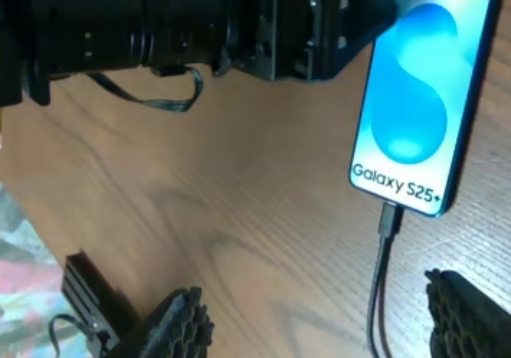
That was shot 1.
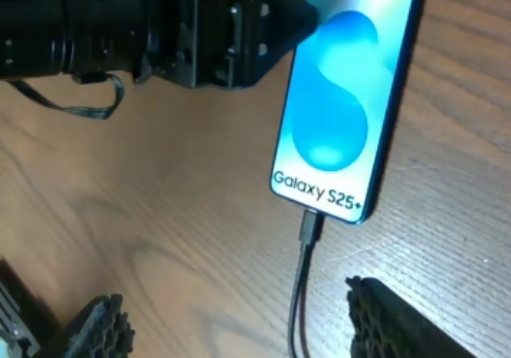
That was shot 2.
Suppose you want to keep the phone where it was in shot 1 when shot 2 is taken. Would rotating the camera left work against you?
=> no
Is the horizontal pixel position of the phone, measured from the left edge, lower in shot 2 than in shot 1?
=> yes
